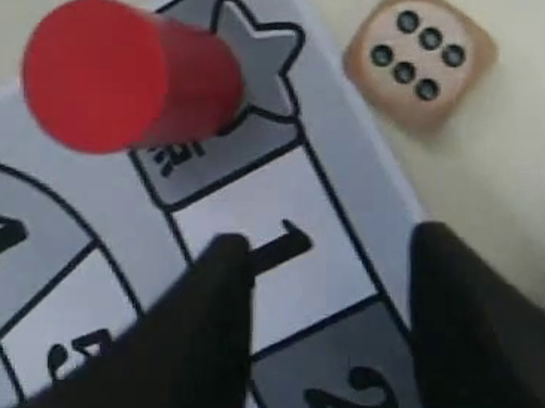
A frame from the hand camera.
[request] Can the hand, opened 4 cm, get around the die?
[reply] Yep
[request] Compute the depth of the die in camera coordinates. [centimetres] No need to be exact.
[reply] Around 17 cm
